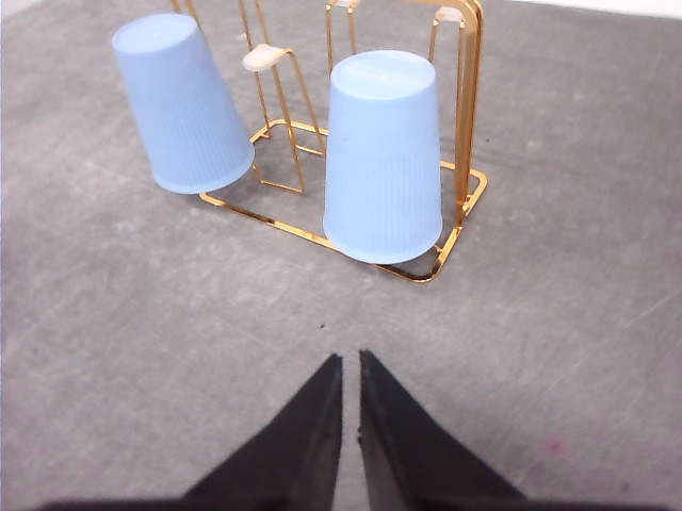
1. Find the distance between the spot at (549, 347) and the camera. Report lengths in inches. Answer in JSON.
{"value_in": 12.1}
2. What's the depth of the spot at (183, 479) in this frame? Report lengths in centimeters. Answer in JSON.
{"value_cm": 27.6}
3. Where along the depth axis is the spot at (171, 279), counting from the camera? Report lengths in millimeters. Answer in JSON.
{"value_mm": 375}
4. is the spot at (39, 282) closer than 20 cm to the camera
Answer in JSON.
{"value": false}
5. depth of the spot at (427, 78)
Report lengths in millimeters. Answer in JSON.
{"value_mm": 254}
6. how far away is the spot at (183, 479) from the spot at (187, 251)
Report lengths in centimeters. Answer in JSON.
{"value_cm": 17.9}
